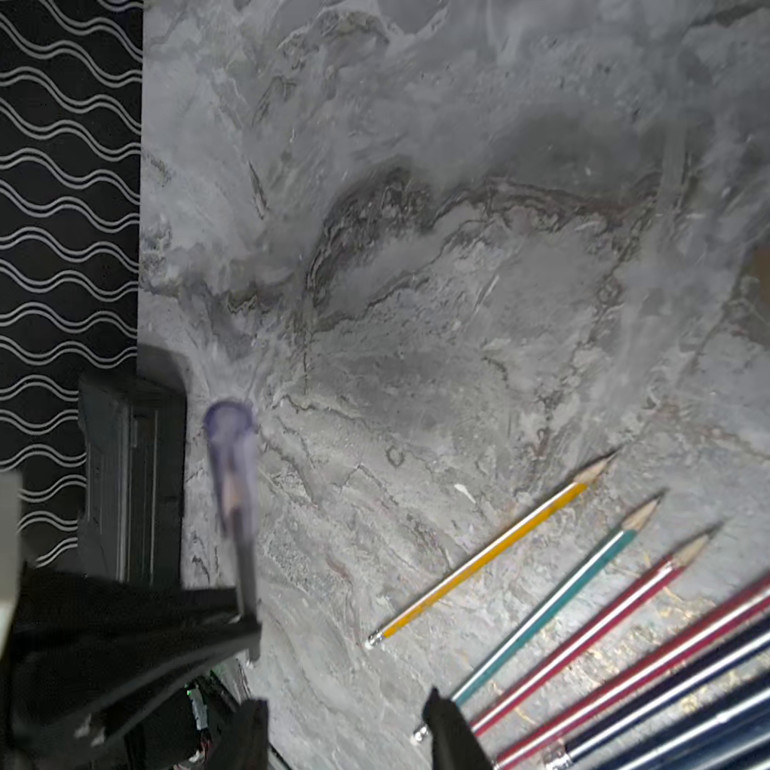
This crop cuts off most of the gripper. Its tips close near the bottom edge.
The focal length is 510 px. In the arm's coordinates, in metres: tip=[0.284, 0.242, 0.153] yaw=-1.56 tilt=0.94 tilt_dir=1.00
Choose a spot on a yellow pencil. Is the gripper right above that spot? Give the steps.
Yellow pencil: pixel (591, 473)
Going straight down, the gripper lands at: (649, 587)
Gap right in the image ≈ -0.021 m
Gap up in the image ≈ 0.039 m
Image right, in the arm's axes = (cos(yaw), sin(yaw)) = (cos(-1.56), sin(-1.56)) = (0.011, -1.000)
Image up, in the arm's axes = (-sin(yaw), cos(yaw)) = (1.000, 0.011)
Move = gap right × image right + gap up × image up = -0.021 × (0.011, -1.000) + 0.039 × (1.000, 0.011) = (0.039, 0.021) m
New position = tip + move = (0.284, 0.242) + (0.039, 0.021) = (0.323, 0.263) m
Length of the move = √(0.039² + 0.021²) = 0.044 m
Lined up (within 0.02 m)? 0.044 ≥ 0.02, so no
